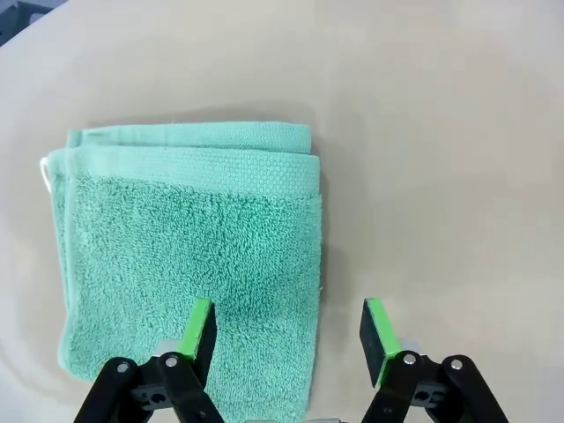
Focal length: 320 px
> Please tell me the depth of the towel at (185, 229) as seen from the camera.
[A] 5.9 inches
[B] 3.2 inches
A
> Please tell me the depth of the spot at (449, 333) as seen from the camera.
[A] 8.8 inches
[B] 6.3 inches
B
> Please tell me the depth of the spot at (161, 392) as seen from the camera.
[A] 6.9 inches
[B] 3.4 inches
B
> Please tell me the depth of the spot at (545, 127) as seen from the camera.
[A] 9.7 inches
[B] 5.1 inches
B
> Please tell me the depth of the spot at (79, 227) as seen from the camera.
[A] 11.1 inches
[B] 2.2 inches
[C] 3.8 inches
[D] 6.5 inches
D
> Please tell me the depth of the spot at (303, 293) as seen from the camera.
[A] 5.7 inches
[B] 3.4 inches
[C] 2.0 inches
A
